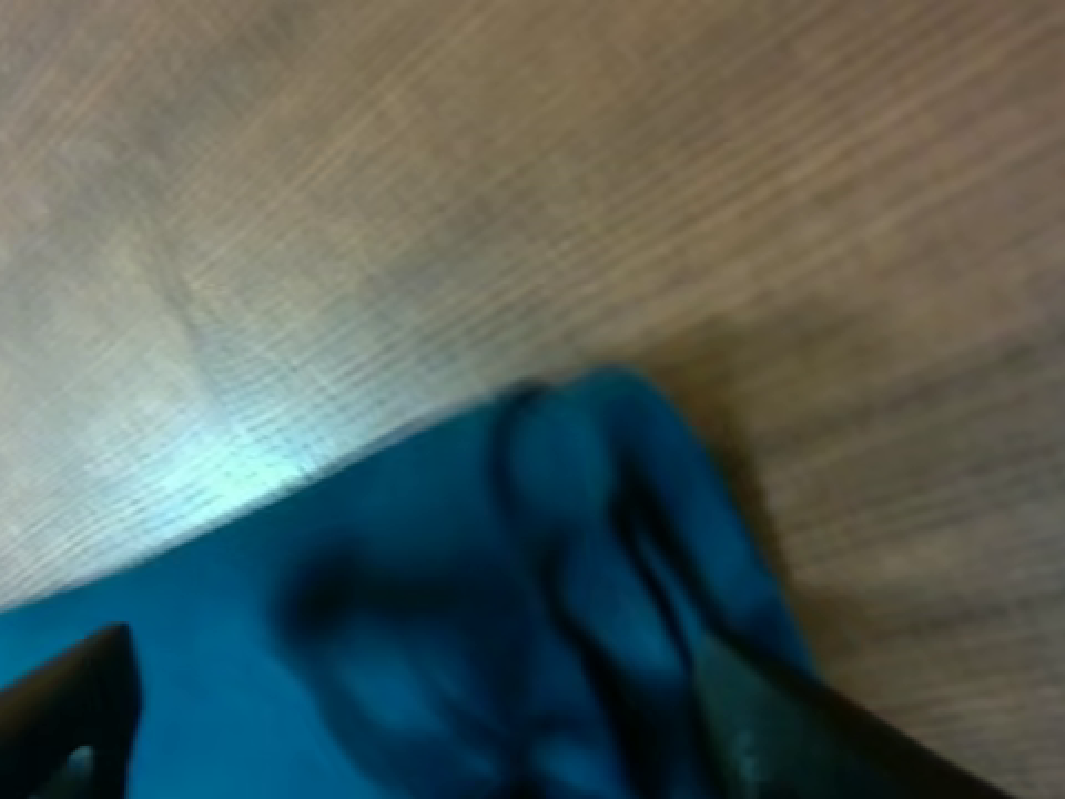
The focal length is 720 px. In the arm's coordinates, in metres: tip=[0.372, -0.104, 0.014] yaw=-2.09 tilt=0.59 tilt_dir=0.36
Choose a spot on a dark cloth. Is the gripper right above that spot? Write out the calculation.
Dark cloth: pixel (427, 635)
Where the gripper would land: (498, 607)
Error right in the image ≈ -0.014 m
Error up in the image ≈ -0.008 m
Image right, in the arm's axes = (cos(yaw), sin(yaw)) = (cos(-2.09), sin(-2.09)) = (-0.496, -0.868)
Image up, in the arm's axes = (-sin(yaw), cos(yaw)) = (0.868, -0.496)
Move = error right · image right + error up · image up = -0.014 · (-0.496, -0.868) + (-0.008) · (0.868, -0.496) = (0.000, 0.016) m
New position = tip + move = (0.372, -0.104) + (0.000, 0.016) = (0.372, -0.088) m
Length of the move = √(0.000² + 0.016²) = 0.016 m
Lined up (within 0.02 m)? 0.016 < 0.02, so yes
